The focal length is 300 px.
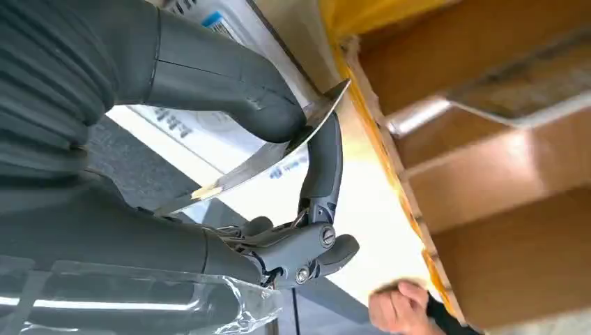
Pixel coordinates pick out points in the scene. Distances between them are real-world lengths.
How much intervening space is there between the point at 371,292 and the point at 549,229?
384 millimetres

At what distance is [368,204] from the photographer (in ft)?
1.011

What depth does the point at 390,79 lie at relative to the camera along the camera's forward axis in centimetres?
12.7

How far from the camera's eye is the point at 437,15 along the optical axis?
13.6 cm

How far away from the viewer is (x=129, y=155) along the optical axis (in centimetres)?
119.7

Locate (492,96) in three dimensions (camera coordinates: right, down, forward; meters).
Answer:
(0.066, -0.024, 0.100)

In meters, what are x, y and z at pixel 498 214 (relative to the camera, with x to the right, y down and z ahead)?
(0.128, 0.029, 0.190)

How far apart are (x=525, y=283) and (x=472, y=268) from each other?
26 millimetres

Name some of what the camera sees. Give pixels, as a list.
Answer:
- thin card (265,159)

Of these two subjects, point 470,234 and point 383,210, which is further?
point 383,210

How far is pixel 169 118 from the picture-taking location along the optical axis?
0.174 metres

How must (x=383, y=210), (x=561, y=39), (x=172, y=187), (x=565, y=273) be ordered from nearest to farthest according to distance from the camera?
(x=561, y=39), (x=565, y=273), (x=383, y=210), (x=172, y=187)

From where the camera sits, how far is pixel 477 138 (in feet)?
0.388

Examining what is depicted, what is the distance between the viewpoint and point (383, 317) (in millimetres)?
493

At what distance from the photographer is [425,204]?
18.9 cm

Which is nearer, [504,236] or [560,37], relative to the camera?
[560,37]

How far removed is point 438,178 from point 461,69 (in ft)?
0.272

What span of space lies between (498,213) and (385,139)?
0.122m
